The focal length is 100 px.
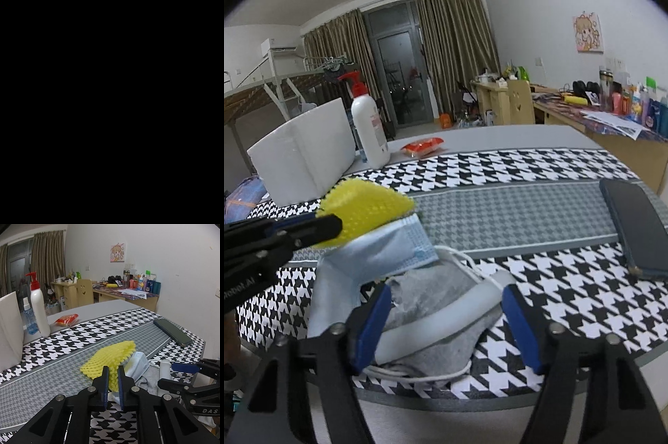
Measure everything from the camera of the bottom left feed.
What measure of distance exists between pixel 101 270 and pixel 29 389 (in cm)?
194.0

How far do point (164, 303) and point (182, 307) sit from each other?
8.41 inches

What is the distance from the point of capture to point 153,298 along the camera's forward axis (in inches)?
38.99

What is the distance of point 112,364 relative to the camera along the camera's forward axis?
0.370 feet

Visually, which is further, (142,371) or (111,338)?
(111,338)

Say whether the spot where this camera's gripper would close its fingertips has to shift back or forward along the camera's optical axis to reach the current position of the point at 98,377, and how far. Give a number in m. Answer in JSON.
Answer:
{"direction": "back", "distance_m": 0.033}

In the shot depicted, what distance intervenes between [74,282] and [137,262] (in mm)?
1108

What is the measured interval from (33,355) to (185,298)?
3.939ft

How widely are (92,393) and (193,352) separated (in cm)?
32.8

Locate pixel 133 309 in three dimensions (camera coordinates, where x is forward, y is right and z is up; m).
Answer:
(0.497, 0.113, 0.123)

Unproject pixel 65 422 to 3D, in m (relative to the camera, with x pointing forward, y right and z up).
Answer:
(0.047, -0.032, -0.060)

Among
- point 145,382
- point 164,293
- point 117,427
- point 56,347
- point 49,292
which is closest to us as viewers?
point 117,427

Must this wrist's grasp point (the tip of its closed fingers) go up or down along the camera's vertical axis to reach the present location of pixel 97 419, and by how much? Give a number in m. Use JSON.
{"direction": "down", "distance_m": 0.081}

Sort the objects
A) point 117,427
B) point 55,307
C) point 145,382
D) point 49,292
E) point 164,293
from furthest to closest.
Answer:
point 49,292 > point 55,307 > point 164,293 > point 145,382 > point 117,427

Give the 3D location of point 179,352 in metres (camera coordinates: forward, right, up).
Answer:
(0.248, 0.197, -0.049)

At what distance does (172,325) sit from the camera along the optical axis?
1.162 ft

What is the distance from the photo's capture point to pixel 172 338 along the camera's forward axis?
296mm

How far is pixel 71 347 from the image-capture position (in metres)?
0.249

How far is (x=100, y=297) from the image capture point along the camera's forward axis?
972 mm

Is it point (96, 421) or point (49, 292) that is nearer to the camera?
point (96, 421)

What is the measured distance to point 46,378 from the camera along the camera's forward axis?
0.547 ft

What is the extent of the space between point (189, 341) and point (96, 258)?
2022 mm

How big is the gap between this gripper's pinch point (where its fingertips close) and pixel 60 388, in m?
0.111

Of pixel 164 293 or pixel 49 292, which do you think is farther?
pixel 49 292

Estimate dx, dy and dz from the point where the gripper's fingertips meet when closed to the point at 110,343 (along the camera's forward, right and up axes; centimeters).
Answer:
(13.8, -0.3, 1.9)

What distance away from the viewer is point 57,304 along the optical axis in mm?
2143

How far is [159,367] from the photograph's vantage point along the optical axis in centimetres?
18.9
